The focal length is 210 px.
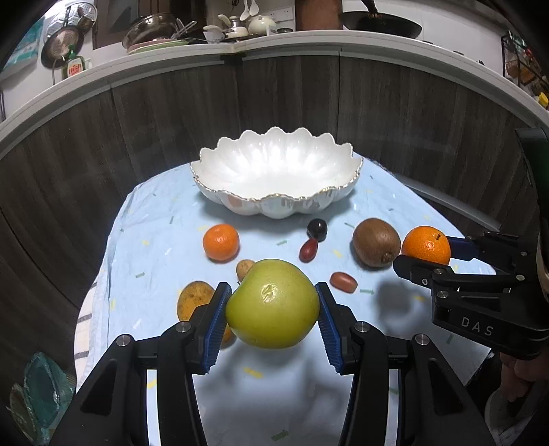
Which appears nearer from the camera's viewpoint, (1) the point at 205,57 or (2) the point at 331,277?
(2) the point at 331,277

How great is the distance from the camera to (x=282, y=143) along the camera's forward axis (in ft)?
1.434

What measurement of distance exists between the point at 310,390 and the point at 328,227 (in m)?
0.213

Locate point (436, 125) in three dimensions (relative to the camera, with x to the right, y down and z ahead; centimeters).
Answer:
(40.5, -26.9, 35.1)

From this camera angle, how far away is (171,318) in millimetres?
193

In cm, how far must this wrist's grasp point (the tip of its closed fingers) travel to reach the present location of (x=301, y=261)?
12.5

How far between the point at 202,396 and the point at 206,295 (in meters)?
0.095

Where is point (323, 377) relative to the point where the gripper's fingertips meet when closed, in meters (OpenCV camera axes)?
(0.044, 0.088, 0.017)

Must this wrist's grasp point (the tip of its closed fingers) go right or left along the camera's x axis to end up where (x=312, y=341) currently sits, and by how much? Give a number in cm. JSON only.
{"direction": "right", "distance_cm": 3.7}

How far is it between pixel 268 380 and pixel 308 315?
106 millimetres

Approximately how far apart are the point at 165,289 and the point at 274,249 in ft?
0.473

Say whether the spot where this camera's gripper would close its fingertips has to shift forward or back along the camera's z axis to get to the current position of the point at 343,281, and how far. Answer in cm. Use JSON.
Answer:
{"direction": "forward", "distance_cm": 7.9}

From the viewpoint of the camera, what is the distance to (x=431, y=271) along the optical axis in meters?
0.115

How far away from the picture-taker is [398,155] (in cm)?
47.3

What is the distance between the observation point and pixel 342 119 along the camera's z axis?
510mm

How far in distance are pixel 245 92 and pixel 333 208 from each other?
1.918 feet

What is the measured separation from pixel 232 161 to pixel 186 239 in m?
0.206

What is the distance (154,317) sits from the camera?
0.192 m

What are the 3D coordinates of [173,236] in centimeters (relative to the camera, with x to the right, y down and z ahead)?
(-14.7, 0.4, 28.8)

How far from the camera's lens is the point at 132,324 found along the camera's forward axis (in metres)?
0.182

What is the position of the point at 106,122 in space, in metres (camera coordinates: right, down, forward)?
(-0.409, -0.274, 0.344)

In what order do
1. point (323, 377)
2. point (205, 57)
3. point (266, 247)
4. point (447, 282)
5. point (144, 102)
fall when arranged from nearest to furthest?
point (447, 282), point (323, 377), point (266, 247), point (144, 102), point (205, 57)

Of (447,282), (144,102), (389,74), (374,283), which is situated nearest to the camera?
(447,282)

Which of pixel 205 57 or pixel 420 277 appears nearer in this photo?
pixel 420 277

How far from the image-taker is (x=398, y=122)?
41.8 centimetres

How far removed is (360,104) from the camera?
17.69 inches

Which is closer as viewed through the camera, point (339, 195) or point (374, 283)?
point (374, 283)
